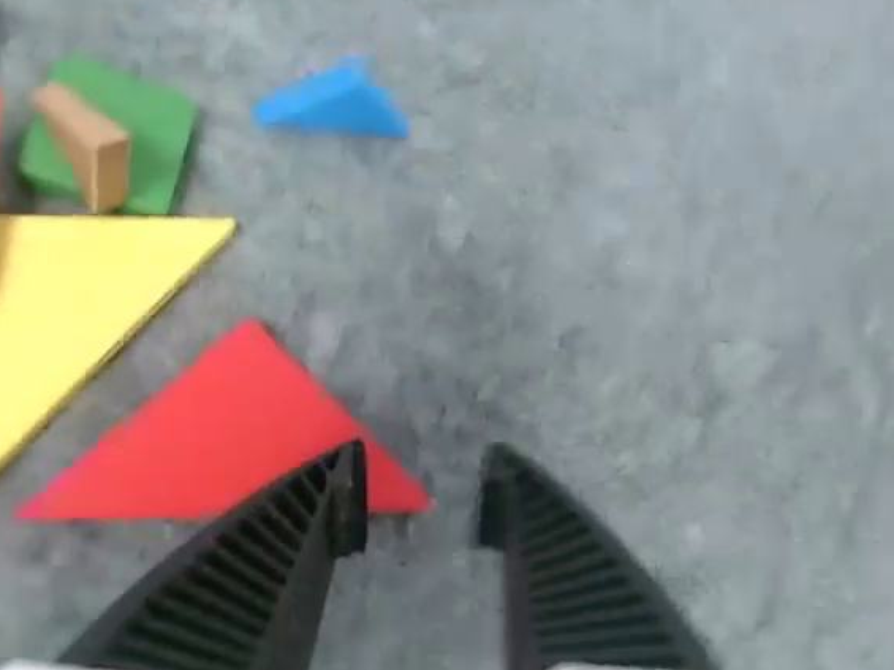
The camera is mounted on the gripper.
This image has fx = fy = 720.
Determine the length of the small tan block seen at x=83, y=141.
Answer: about 3.2 cm
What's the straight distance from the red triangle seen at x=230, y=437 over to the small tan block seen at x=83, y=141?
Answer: about 7.5 cm
